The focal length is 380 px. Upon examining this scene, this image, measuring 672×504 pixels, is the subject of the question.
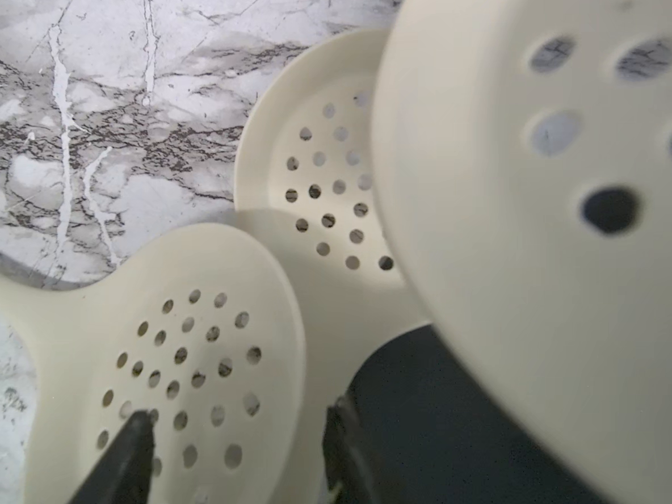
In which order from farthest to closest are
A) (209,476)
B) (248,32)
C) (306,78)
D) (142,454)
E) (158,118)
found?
(248,32)
(158,118)
(306,78)
(209,476)
(142,454)

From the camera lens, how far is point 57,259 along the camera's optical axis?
14.7 centimetres

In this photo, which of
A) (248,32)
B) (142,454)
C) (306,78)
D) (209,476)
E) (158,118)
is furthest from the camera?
(248,32)

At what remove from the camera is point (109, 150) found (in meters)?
0.169

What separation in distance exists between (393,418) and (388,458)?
12 mm

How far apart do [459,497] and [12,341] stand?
0.573 ft

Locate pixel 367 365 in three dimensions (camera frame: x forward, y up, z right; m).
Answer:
(0.154, -0.039, 0.010)

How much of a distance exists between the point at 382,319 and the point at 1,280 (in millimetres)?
157

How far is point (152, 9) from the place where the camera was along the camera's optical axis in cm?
20.4

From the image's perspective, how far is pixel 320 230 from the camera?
0.517 ft

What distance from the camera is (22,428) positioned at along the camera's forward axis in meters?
0.126

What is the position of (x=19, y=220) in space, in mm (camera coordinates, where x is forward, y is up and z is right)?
(148, 13, -147)

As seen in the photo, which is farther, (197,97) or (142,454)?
(197,97)

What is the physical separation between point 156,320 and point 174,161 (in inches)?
3.44

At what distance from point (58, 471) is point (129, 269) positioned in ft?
0.209

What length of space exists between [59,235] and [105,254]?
0.081 feet

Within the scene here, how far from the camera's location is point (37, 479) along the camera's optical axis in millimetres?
104

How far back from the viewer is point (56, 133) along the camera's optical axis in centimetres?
16.5

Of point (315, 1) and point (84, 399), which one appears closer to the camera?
point (84, 399)

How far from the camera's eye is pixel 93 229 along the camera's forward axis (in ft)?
0.512

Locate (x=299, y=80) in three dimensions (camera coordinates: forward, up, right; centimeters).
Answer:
(14.6, 6.3, -1.5)

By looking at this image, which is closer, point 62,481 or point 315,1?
point 62,481

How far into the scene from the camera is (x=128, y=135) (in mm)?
175
